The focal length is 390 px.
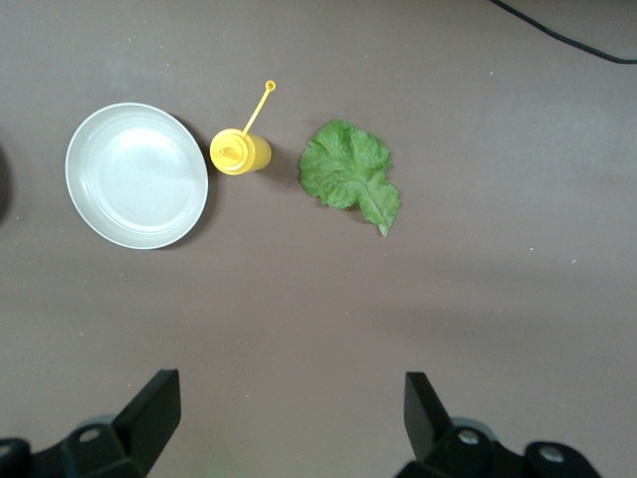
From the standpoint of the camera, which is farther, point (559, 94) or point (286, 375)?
point (286, 375)

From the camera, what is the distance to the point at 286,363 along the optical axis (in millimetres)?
601

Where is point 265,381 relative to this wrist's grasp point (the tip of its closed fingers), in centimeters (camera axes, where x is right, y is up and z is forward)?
(-7.8, -16.4, 44.5)

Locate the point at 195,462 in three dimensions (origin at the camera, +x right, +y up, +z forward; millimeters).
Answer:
(-212, -375, 646)

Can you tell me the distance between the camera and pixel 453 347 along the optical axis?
0.586 meters

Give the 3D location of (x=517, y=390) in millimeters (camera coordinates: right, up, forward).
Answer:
(307, -235, 598)

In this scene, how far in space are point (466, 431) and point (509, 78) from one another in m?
0.524

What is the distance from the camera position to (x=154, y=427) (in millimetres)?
127

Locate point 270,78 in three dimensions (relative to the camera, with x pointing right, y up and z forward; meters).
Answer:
(-0.068, 0.218, 0.515)

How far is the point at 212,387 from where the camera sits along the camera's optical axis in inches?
24.19

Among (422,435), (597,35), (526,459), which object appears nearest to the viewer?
(526,459)

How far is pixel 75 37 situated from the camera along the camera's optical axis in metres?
0.512

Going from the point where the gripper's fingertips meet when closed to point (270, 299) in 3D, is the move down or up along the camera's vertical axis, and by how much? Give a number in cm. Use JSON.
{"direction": "down", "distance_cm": 2.8}

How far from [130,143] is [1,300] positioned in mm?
332

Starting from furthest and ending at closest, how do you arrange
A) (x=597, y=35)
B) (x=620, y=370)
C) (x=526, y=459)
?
(x=620, y=370) → (x=597, y=35) → (x=526, y=459)

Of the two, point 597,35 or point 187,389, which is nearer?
point 597,35

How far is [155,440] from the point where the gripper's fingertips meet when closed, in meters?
0.058

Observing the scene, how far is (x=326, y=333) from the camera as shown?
1.928 ft

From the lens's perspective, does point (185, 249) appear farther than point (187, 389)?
No

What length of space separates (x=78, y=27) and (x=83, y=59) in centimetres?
3.9

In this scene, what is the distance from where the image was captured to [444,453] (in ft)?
0.323

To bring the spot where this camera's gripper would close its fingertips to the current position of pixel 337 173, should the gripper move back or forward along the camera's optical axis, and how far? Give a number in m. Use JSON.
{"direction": "forward", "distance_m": 0.361}

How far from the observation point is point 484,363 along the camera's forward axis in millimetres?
590

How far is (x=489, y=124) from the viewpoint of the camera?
1.701 ft

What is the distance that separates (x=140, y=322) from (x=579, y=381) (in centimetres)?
68.7

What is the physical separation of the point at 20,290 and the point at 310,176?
483 millimetres

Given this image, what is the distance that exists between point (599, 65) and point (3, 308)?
0.929 m
